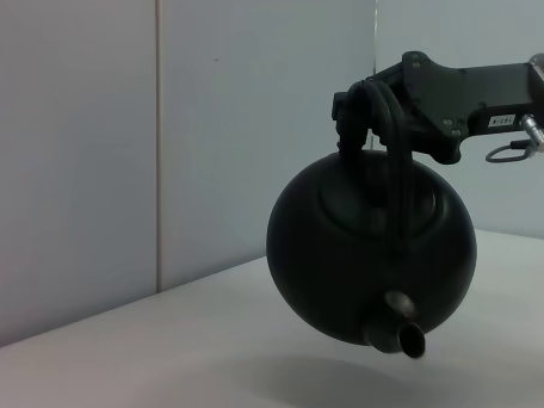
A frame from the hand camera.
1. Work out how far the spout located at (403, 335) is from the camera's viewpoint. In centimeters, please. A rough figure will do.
About 37 cm.
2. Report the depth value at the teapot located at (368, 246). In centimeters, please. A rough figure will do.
About 39 cm.
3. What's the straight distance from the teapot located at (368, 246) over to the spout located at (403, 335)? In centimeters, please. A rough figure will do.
About 5 cm.
